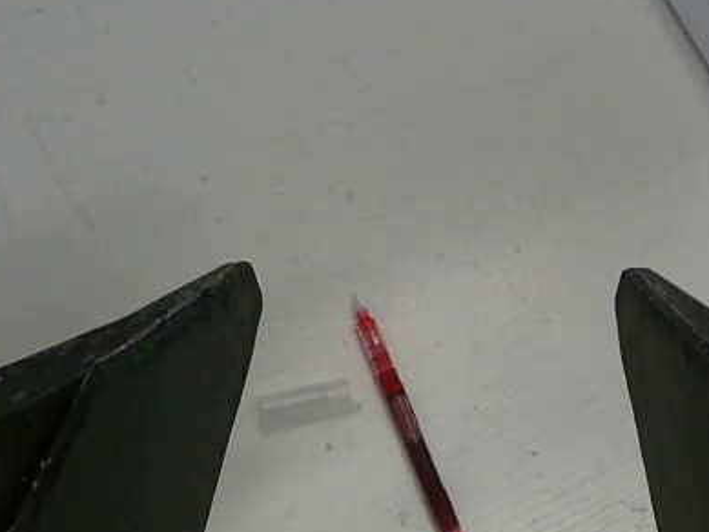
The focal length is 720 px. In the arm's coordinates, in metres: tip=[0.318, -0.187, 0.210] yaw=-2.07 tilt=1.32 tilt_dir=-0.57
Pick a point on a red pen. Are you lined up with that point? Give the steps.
Red pen: at (370, 336)
Where the gripper would land if lowered straight down: (340, 412)
Gap right in the picture: about 0.010 m
Gap up in the picture: about 0.033 m
Picture right, in the arm's axes = (cos(yaw), sin(yaw)) = (cos(-2.07), sin(-2.07)) = (-0.479, -0.878)
Picture up, in the arm's axes = (-sin(yaw), cos(yaw)) = (0.878, -0.479)
Move = gap right * picture right + gap up * picture up = 0.010 * (-0.479, -0.878) + 0.033 * (0.878, -0.479) = (0.024, -0.025) m
New position = tip + move = (0.318, -0.187) + (0.024, -0.025) = (0.342, -0.212) m
Length of the move = sqrt(0.024^2 + (-0.025)^2) = 0.035 m
Lined up (within 0.02 m)? 0.035 >= 0.02, so no
